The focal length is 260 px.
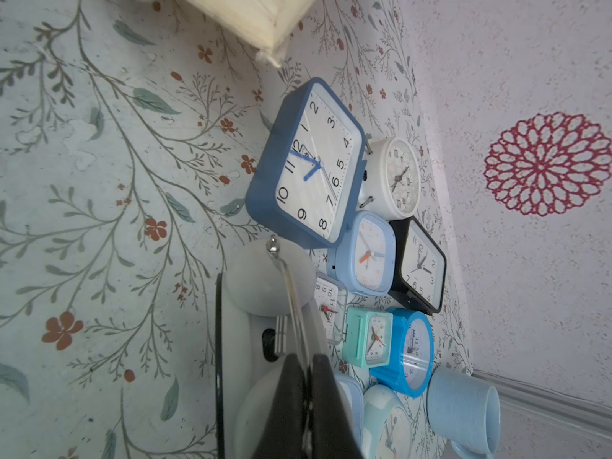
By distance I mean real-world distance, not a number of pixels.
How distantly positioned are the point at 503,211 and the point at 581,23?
290 mm

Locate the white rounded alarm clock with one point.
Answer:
(259, 280)

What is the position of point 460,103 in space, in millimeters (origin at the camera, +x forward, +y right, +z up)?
(507, 309, 234)

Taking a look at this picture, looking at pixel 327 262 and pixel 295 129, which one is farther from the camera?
pixel 327 262

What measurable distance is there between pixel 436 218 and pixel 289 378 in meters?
0.537

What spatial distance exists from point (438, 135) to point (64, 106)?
59.6 centimetres

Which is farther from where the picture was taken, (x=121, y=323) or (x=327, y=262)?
(x=327, y=262)

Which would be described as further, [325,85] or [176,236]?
[325,85]

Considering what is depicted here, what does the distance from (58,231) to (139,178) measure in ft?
0.178

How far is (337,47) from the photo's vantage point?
0.350m

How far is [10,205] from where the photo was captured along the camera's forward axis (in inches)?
5.59

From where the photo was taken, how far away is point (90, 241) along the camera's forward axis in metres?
0.163

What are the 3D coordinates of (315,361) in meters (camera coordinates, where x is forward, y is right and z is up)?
(0.088, 0.003, -0.042)

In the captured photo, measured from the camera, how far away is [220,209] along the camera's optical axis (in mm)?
223

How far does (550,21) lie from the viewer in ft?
1.299

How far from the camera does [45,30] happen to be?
0.156 meters

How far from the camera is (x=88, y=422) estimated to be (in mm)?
158

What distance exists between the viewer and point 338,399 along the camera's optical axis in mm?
72
